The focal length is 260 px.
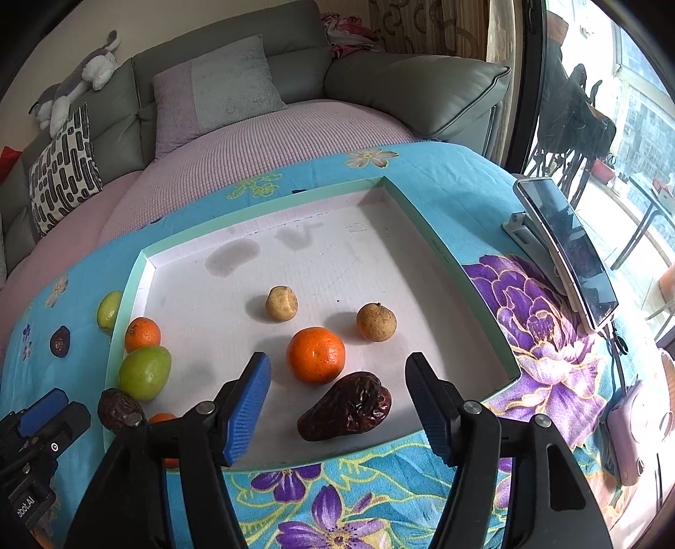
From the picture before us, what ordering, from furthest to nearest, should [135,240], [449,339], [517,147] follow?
[517,147], [135,240], [449,339]

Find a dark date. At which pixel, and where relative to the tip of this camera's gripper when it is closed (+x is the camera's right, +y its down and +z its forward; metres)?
[346,406], offset (0.004, 0.024, -0.004)

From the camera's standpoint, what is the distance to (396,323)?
0.165 metres

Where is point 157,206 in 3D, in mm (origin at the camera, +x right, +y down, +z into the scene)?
(-319, -151, 366)

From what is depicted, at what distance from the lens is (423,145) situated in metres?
0.370

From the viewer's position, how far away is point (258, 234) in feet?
0.858

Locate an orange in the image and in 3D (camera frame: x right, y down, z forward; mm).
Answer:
(315,354), at (-12, 36, 143)

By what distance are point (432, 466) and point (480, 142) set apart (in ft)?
2.089

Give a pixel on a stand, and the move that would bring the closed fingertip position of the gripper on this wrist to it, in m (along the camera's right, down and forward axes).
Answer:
[535, 248], offset (0.208, -0.081, 0.080)

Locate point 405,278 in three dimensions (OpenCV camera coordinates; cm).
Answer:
(5.6, -0.9, 20.5)

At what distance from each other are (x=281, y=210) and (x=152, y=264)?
168 millimetres

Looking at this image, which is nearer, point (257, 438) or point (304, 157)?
point (257, 438)

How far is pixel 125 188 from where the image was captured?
0.579 m

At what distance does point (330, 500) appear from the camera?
11.6cm

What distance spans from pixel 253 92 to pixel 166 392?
2.420ft

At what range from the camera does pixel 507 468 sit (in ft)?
0.361

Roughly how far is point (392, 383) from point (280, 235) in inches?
7.02

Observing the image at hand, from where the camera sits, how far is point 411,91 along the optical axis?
41.7 cm

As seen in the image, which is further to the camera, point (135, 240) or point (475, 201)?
point (135, 240)

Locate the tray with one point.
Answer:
(252,270)

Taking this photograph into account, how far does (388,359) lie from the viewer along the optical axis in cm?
16.7
